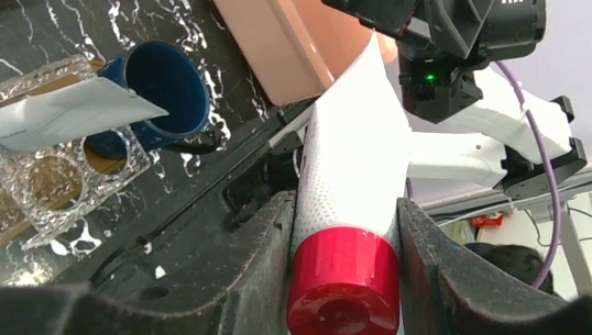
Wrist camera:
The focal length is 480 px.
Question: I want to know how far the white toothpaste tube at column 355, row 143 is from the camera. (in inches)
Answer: 6.0 in.

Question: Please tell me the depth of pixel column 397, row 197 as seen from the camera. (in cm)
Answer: 13.9 cm.

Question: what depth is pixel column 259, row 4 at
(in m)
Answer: 0.635 m.

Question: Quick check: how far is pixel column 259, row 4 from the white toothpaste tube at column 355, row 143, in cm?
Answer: 53.0 cm.

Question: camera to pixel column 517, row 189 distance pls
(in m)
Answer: 0.587 m.

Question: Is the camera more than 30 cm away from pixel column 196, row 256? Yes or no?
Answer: Yes.

